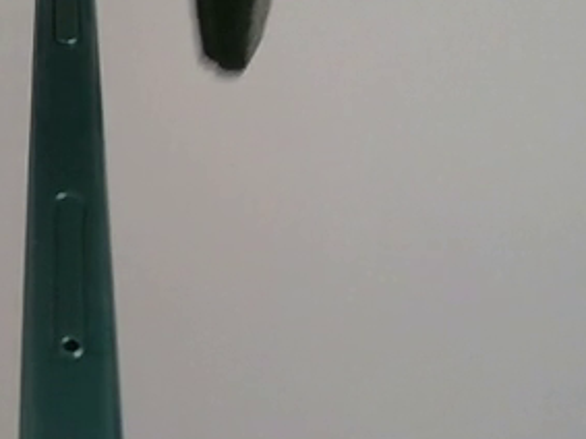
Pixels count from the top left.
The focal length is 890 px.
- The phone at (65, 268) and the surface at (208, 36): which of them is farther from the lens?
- The surface at (208, 36), I'd say.
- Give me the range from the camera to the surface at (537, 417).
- Around 0.609 m.
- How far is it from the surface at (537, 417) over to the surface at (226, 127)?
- Roughly 0.274 m in a straight line.
